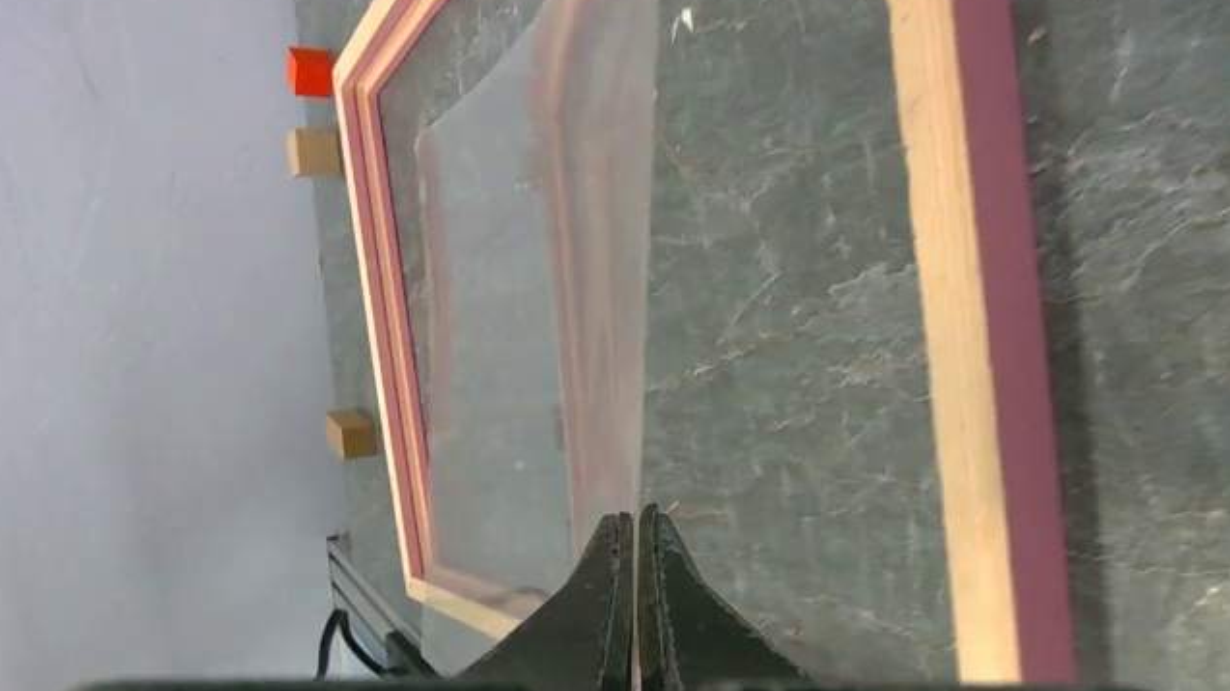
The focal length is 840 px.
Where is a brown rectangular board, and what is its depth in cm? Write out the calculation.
Pixel: (978, 406)
Opposite edges: (926, 332), (1041, 320)
Size in the image = √((1041 - 926)² + (332 - 320)²) = 116 px
Real size ≈ 2.3 cm
Depth = focal length × real size / size in the image = 840 × 2.3 / 116 = 16.7 cm
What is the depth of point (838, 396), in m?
0.227
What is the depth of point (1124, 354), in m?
0.163
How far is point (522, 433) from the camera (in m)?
0.401
